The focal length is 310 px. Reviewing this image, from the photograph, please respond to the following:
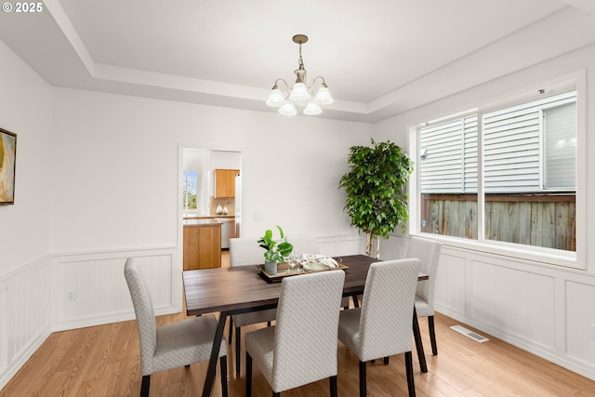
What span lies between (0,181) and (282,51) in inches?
93.8

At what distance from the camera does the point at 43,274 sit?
2936 millimetres

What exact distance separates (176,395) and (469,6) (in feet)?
11.0

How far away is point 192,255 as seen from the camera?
17.9ft

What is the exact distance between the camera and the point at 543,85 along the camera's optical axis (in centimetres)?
258

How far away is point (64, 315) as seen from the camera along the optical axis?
3.17 m

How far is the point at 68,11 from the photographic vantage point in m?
2.11

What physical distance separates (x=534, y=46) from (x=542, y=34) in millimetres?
119

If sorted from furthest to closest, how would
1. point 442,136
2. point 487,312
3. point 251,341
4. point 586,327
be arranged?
point 442,136 > point 487,312 > point 586,327 > point 251,341

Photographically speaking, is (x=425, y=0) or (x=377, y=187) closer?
(x=425, y=0)

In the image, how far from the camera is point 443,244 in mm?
3506

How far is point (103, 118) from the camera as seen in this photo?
10.9 ft

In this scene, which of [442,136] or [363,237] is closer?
[442,136]

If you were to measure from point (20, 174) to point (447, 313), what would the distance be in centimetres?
439

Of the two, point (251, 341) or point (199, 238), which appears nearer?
point (251, 341)

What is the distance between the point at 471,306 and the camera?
318 centimetres

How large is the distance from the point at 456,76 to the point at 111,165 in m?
3.70

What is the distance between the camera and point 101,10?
2113 mm

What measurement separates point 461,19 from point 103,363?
3876 millimetres

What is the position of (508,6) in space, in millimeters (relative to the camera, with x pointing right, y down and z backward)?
(1441, -1311, -2090)

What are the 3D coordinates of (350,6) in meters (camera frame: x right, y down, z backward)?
(0.37, -1.32, -2.10)

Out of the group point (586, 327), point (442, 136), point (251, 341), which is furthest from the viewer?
point (442, 136)

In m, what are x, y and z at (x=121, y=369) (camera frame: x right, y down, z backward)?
(-1.40, 1.36, -2.42)
